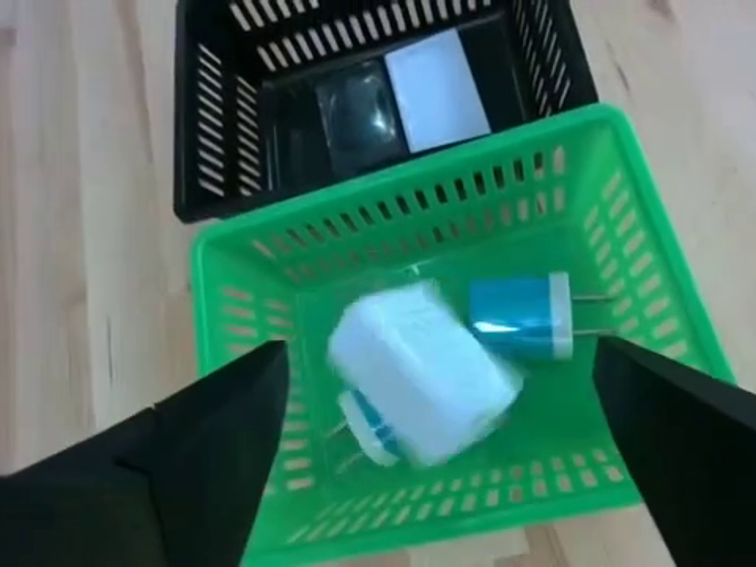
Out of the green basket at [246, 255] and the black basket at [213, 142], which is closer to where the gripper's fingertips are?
the green basket
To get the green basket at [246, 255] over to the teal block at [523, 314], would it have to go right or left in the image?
right
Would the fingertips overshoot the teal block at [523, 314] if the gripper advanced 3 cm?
no
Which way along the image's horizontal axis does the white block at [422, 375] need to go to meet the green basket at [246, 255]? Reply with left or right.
left
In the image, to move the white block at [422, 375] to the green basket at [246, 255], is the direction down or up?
up
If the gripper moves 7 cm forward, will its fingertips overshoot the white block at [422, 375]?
yes
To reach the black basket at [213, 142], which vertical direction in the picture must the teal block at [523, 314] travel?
up
